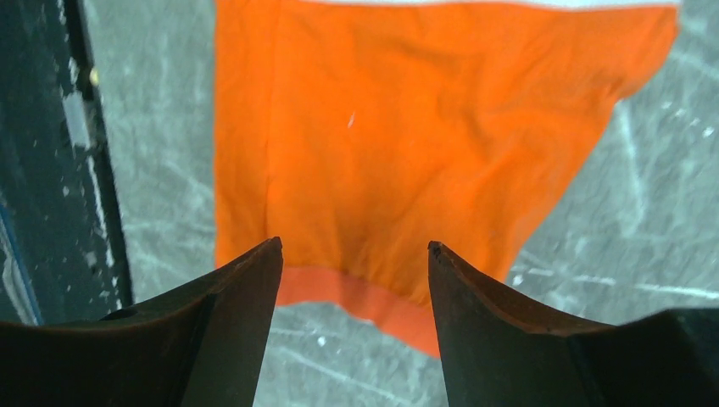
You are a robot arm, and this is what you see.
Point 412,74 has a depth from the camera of 17 cm.
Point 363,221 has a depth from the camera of 21 cm.
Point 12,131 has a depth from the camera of 20 cm.
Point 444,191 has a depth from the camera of 19 cm.
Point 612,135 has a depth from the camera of 19 cm.
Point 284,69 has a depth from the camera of 17 cm.
